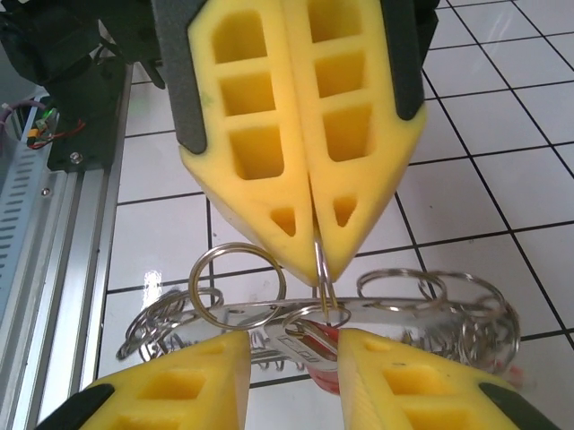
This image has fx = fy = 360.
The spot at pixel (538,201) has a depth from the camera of 37.2 cm.
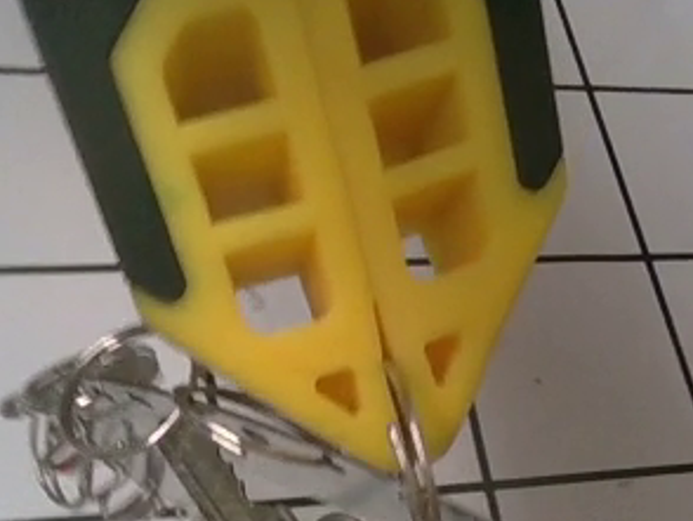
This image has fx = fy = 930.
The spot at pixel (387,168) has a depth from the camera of 10.1 cm.
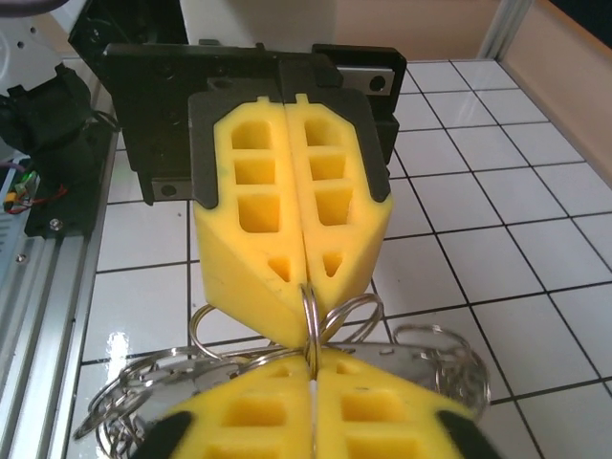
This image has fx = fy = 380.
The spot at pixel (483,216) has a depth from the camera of 49.8 cm.
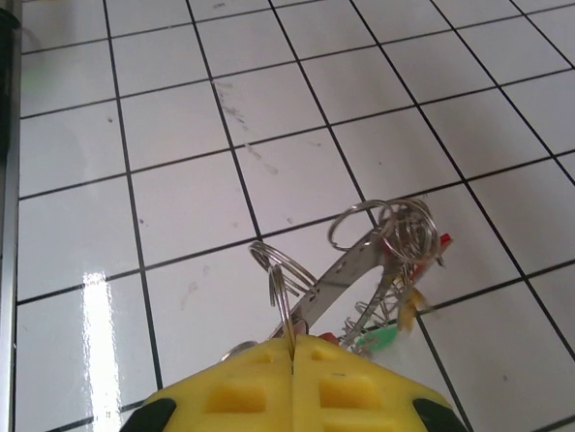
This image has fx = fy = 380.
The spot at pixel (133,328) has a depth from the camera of 28.9 cm.
